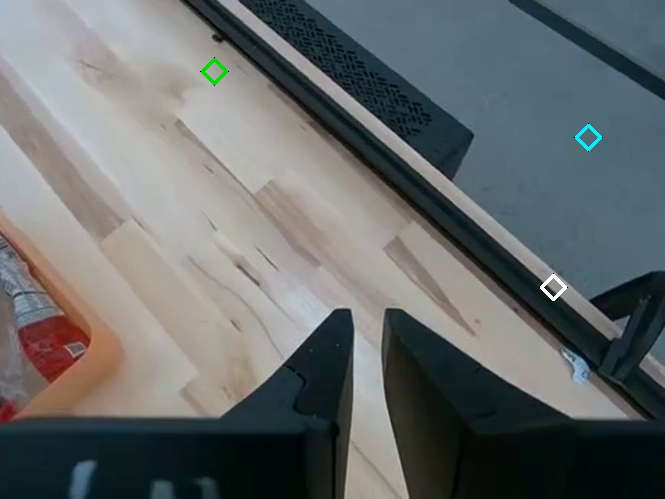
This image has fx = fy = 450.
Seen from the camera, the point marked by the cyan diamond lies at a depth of 166.3 cm.
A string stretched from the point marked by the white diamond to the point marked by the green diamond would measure 38.0 cm.
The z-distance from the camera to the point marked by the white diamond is 36.9 cm.
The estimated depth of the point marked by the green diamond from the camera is 46.2 cm.
